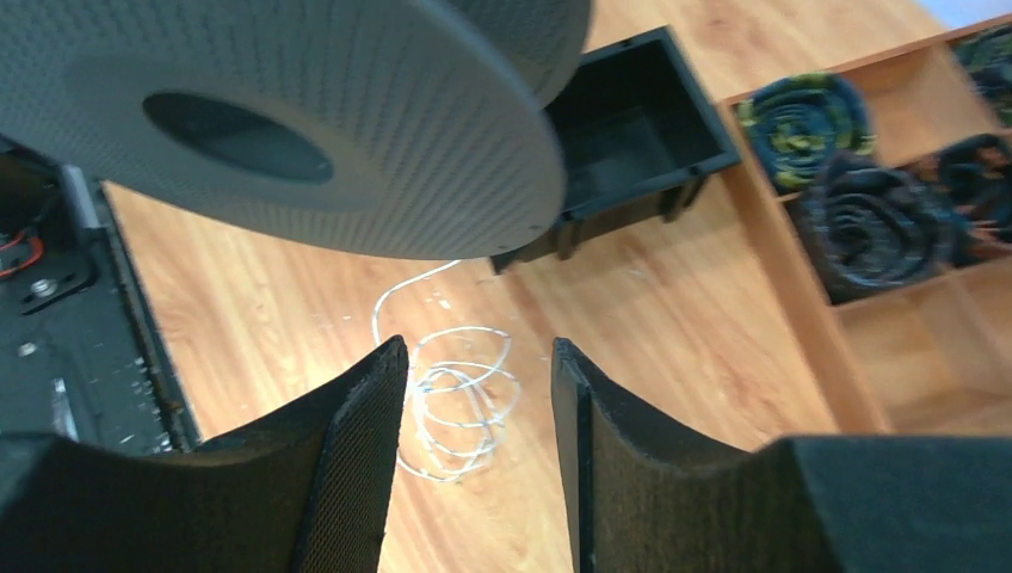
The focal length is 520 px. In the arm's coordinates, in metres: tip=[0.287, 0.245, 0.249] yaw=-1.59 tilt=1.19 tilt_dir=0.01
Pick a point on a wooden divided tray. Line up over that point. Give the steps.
Wooden divided tray: pixel (908, 349)
Spot straight below the gripper: (518, 413)
Offset right in the picture ≈ 0.281 m
Offset up in the picture ≈ 0.043 m
Picture right, in the arm's axes = (cos(yaw), sin(yaw)) = (cos(-1.59), sin(-1.59)) = (-0.019, -1.000)
Picture up, in the arm's axes = (-sin(yaw), cos(yaw)) = (1.000, -0.019)
Move = offset right * picture right + offset up * picture up = 0.281 * (-0.019, -1.000) + 0.043 * (1.000, -0.019) = (0.038, -0.282) m
New position = tip + move = (0.287, 0.245) + (0.038, -0.282) = (0.325, -0.037) m
Length of the move = sqrt(0.038^2 + (-0.282)^2) = 0.285 m
Already lined up (within 0.02 m)? 0.285 >= 0.02, so no
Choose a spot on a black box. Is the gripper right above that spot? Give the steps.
Black box: pixel (645, 140)
Spot straight below the gripper: (518, 413)
Offset right in the picture ≈ 0.108 m
Offset up in the picture ≈ 0.222 m
Picture right, in the arm's axes = (cos(yaw), sin(yaw)) = (cos(-1.59), sin(-1.59)) = (-0.019, -1.000)
Picture up, in the arm's axes = (-sin(yaw), cos(yaw)) = (1.000, -0.019)
Move = offset right * picture right + offset up * picture up = 0.108 * (-0.019, -1.000) + 0.222 * (1.000, -0.019) = (0.220, -0.112) m
New position = tip + move = (0.287, 0.245) + (0.220, -0.112) = (0.507, 0.133) m
Length of the move = sqrt(0.220^2 + (-0.112)^2) = 0.247 m
Lined up (within 0.02 m)? 0.247 >= 0.02, so no
